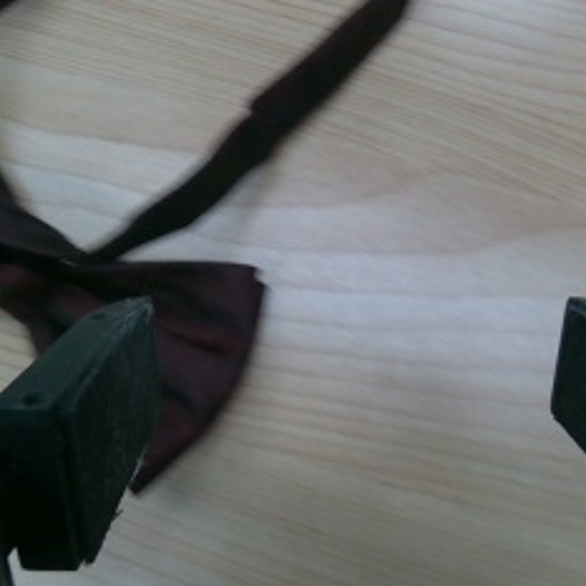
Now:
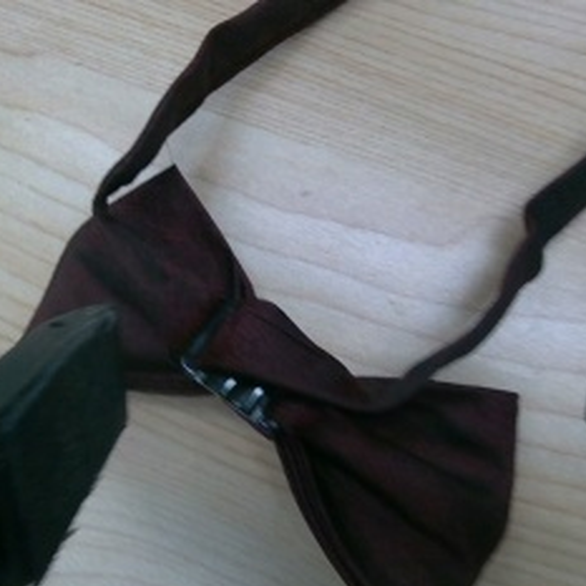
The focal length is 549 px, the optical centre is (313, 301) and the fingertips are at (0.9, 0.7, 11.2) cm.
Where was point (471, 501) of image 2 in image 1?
[217, 368]
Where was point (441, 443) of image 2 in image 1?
[191, 319]
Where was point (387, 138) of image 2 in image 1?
[147, 63]
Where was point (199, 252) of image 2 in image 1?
out of view
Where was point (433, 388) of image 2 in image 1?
[173, 266]
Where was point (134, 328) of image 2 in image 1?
out of view
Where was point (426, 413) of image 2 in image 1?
[174, 292]
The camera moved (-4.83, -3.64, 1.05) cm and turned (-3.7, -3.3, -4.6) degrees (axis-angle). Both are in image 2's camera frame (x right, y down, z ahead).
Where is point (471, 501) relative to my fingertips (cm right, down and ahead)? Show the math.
Same point in image 1: (217, 368)
Lens distortion: small
Corrected for the turn = (217, 368) rotated by (3.7, 3.3, 4.6) degrees = (246, 325)
Disparity in x = 246 − 471 = -225 px
Pixels from centre = 246 − 313 = -67 px
Depth = (focal length × move right − pixels from centre × move ahead) ÷ disparity = (549 × (-4.83) − (-67) × 1.05) ÷ (-225) = (-2651.67 − (-70.35)) ÷ (-225) = -2581.32 ÷ (-225) = 11.5 cm
Right of the camera = (x − centre x) × depth ÷ focal length = (471 − 313) × 11.5 ÷ 549 = 3.3 cm
Down from the camera = (y − centre y) × depth ÷ focal length = (501 − 301) × 11.5 ÷ 549 = 4.2 cm
Offset = (right, down, depth) − fingertips = (3.3, 4.2, 11.5) − (0.9, 0.7, 11.2) = (2.4, 3.5, 0.3) cm
Between the fingers? no
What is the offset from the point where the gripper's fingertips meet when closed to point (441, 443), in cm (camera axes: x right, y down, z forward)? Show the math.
Same point in image 1: (191, 319)
Lens distortion: small
Corrected for the turn = (191, 319) rotated by (3.7, 3.3, 4.6) degrees = (224, 275)
Disparity in x = 224 − 441 = -217 px
Pixels from centre = 224 − 313 = -89 px
Depth = (focal length × move right − pixels from centre × move ahead) ÷ disparity = (549 × (-4.83) − (-89) × 1.05) ÷ (-217) = (-2651.67 − (-93.45)) ÷ (-217) = -2558.22 ÷ (-217) = 11.8 cm
Right of the camera = (x − centre x) × depth ÷ focal length = (441 − 313) × 11.8 ÷ 549 = 2.8 cm
Down from the camera = (y − centre y) × depth ÷ focal length = (443 − 301) × 11.8 ÷ 549 = 3.1 cm
Offset = (right, down, depth) − fingertips = (2.8, 3.1, 11.8) − (0.9, 0.7, 11.2) = (1.9, 2.4, 0.6) cm
Between the fingers? no
